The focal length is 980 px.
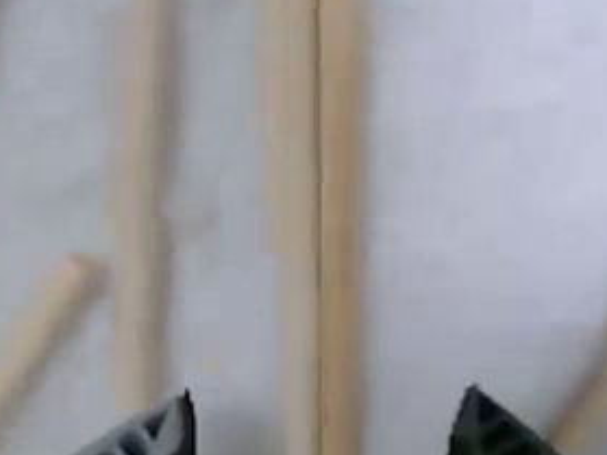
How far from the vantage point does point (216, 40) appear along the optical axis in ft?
0.391

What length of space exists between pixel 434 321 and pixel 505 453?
0.091 feet

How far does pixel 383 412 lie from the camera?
142 mm

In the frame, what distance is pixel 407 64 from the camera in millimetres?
121

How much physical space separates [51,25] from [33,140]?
1.5cm

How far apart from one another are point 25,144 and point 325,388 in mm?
54

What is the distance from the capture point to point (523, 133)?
12.5 cm

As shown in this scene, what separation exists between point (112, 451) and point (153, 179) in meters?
0.035

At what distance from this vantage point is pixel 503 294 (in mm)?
135

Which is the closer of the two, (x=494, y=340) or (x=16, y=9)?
(x=16, y=9)

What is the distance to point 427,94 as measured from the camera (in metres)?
0.123

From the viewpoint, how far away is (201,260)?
132 mm

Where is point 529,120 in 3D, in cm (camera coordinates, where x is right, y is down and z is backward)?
(2.8, -1.3, -12.4)

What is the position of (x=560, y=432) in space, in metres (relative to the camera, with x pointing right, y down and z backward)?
(0.037, 0.030, -0.144)

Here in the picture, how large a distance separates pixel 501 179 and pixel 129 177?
0.157 feet

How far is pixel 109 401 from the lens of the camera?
0.141 m

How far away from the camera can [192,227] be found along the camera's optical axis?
0.425 feet

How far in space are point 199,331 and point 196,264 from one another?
1.1cm

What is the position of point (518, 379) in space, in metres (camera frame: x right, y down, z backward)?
(0.030, 0.022, -0.140)
